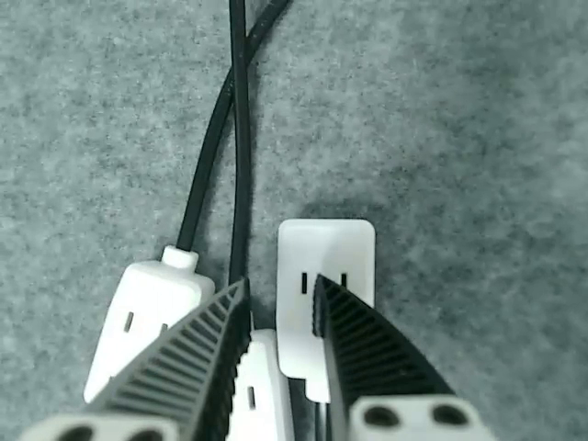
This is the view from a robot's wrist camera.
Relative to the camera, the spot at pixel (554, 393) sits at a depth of 14.0 centimetres.
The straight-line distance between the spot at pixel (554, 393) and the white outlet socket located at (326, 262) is 8.9 centimetres.
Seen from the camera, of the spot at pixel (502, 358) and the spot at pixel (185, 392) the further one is the spot at pixel (502, 358).
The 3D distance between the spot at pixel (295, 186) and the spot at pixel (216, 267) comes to 4.2 centimetres.
